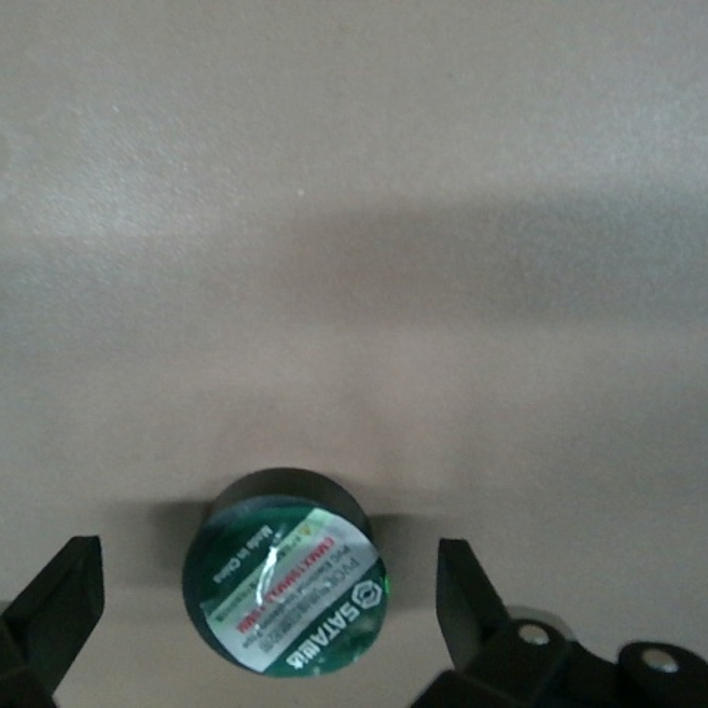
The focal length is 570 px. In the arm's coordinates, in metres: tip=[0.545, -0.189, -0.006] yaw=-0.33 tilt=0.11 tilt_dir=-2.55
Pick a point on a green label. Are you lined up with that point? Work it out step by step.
Green label: pixel (289, 593)
Where the gripper would land: (269, 576)
Error right in the image ~ 0.008 m
Error up in the image ~ 0.006 m (measured in the arm's xy plane; from this camera angle, the point appears below the landing spot)
Image right, in the arm's axes = (cos(yaw), sin(yaw)) = (cos(-0.33), sin(-0.33)) = (0.946, -0.324)
Image up, in the arm's axes = (-sin(yaw), cos(yaw)) = (0.324, 0.946)
Move = error right * image right + error up * image up = 0.008 * (0.946, -0.324) + 0.006 * (0.324, 0.946) = (0.010, 0.003) m
New position = tip + move = (0.545, -0.189) + (0.010, 0.003) = (0.555, -0.186) m
Length of the move = sqrt(0.010**2 + 0.003**2) = 0.010 m
Lined up (within 0.02 m)? 0.010 < 0.02, so yes
